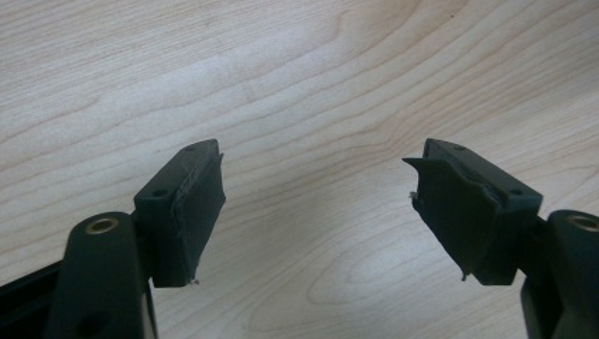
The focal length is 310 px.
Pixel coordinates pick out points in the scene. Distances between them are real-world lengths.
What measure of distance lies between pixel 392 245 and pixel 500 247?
0.265 feet

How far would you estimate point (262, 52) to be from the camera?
160 millimetres

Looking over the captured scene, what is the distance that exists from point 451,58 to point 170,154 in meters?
0.158

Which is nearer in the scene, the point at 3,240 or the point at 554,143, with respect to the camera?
the point at 3,240

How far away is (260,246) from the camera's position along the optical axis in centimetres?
14.7

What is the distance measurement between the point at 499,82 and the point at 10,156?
0.252 meters

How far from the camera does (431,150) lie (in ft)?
0.335

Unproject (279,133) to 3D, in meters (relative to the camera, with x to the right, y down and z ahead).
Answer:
(-0.010, -0.018, 0.155)

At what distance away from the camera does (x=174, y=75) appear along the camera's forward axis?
0.507 ft

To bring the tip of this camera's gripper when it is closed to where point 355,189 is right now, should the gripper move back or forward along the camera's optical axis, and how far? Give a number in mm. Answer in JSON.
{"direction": "forward", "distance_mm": 47}

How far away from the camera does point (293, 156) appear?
6.07 inches

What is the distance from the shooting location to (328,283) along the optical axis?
0.148m

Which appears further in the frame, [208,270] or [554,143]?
[554,143]

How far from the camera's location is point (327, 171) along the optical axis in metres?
0.155

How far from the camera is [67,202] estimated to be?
142mm

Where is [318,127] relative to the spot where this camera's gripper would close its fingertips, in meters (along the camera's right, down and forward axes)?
(0.005, -0.017, 0.050)

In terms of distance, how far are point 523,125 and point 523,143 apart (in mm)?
10

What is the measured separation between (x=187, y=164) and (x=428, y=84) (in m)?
0.136

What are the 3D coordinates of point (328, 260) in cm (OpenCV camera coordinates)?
(1.4, 4.4, 14.9)

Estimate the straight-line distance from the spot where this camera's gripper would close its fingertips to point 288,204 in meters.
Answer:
0.049

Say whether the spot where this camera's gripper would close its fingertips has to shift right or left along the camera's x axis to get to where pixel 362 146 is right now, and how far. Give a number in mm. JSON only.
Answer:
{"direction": "right", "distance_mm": 28}

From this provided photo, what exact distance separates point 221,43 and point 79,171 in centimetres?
9.3

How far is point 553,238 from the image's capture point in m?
0.065

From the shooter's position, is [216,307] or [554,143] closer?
[216,307]

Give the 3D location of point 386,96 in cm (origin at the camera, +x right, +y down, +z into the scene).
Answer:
(4.6, -3.9, 16.3)
